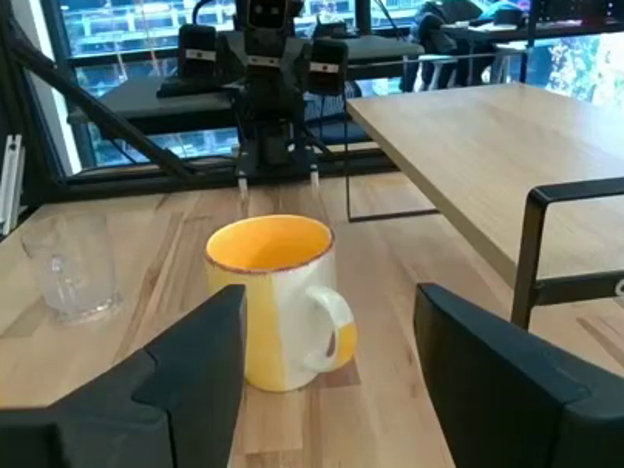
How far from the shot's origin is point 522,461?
69mm

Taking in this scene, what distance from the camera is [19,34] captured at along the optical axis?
655 mm

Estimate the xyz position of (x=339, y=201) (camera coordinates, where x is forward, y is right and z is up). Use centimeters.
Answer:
(65.8, 3.5, 4.3)

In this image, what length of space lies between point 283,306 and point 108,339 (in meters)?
0.181

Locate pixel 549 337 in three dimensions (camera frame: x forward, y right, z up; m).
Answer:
(0.382, 0.175, -0.077)

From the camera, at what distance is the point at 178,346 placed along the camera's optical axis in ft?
0.245

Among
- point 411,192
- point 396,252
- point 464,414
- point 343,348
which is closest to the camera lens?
point 464,414

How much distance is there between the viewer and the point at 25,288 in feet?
1.584

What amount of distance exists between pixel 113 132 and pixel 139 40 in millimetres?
3491

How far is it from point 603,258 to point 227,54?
18.62 inches

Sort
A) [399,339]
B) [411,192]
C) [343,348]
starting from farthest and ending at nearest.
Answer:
[411,192] > [399,339] > [343,348]

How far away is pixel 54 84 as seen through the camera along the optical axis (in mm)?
686

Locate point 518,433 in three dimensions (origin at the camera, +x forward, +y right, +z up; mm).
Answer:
(69, 28, -27)

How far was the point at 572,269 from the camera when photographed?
194 mm

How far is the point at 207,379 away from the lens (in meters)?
0.073

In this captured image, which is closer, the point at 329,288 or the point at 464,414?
the point at 464,414

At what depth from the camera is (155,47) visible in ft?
12.446

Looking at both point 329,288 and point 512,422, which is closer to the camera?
point 512,422

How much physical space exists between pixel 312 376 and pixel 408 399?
0.065 metres

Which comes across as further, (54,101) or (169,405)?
(54,101)

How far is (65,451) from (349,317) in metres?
0.269

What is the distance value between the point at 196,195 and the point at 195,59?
0.196 metres

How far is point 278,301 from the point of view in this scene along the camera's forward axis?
30.6cm
